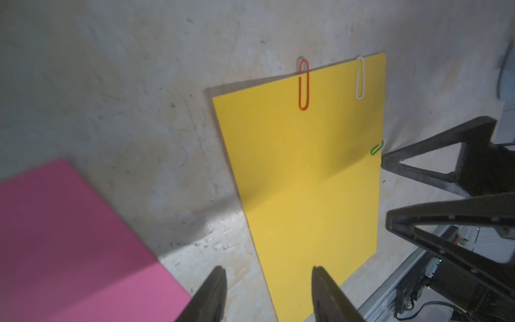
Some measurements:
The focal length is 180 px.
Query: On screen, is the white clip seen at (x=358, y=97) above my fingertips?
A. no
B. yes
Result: B.
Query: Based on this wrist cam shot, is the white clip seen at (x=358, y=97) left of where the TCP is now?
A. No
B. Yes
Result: A.
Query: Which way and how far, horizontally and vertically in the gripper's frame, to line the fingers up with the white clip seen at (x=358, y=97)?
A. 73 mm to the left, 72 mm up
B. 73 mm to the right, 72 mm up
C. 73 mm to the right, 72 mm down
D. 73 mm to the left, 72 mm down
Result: B.
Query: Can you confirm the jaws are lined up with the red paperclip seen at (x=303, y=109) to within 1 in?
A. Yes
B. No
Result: B.
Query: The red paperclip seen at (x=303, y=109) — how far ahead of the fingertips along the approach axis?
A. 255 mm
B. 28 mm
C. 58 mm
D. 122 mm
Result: C.
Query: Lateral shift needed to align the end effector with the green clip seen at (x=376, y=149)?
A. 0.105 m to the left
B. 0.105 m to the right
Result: B.
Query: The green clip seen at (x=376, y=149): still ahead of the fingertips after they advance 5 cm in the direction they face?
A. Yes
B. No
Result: A.
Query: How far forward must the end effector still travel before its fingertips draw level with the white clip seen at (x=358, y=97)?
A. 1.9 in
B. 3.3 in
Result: B.
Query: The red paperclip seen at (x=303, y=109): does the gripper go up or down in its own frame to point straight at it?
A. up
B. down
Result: A.
